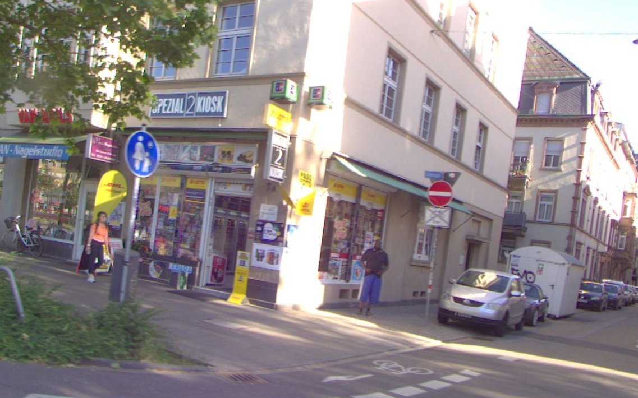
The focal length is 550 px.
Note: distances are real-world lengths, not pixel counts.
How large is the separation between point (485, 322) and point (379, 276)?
2.77m

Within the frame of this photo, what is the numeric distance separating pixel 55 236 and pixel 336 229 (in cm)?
876

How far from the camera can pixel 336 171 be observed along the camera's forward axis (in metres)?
13.4

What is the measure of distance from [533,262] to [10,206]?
18.8 metres

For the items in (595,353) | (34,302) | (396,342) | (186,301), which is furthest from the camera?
(595,353)

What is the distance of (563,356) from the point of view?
11.3 meters

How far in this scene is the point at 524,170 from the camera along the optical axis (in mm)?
41896

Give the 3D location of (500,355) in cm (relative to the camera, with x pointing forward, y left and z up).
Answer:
(1047, -342, -284)

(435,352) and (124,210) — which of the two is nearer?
(435,352)

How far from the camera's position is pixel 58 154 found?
1427 cm

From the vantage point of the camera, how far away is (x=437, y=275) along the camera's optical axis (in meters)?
20.0

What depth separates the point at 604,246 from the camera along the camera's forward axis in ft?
183

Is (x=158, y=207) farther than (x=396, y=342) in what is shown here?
Yes

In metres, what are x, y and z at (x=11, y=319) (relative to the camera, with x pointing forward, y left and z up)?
(6.27, 3.66, -1.37)

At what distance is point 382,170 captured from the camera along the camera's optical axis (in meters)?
15.0

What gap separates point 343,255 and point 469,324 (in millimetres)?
4098

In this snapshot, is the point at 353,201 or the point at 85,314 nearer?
the point at 85,314

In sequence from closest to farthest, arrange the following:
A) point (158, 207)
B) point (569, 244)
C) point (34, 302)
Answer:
point (34, 302), point (158, 207), point (569, 244)

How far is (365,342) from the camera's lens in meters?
9.87

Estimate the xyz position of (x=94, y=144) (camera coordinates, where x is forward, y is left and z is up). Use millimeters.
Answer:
(13966, 5737, 1332)

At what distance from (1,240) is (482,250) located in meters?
18.4

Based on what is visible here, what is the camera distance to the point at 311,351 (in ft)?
27.5

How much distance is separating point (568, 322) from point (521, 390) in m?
14.9
